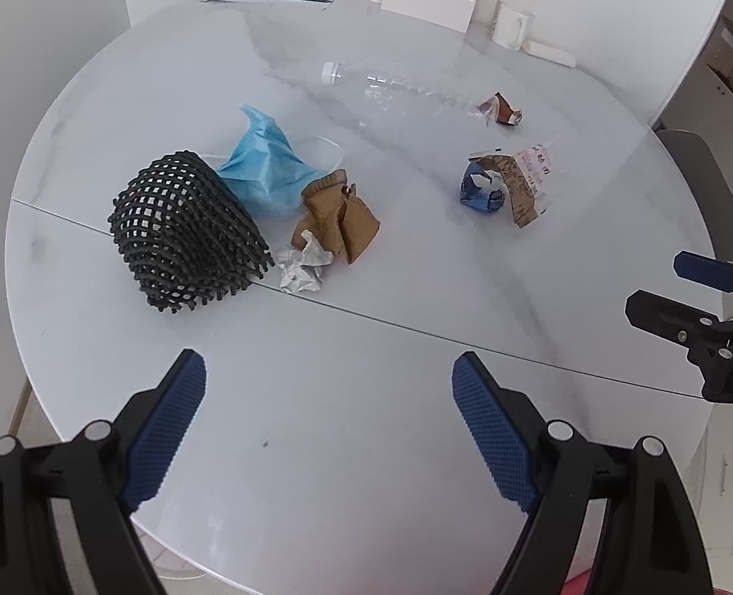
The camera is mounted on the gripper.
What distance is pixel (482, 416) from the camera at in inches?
3.8 inches

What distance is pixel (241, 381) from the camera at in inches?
10.2 inches

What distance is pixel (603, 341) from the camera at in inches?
13.2 inches

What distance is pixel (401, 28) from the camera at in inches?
22.1 inches

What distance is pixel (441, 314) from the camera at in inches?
12.3 inches

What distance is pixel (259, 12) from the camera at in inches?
20.6 inches

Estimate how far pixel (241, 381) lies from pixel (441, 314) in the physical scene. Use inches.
6.9 inches

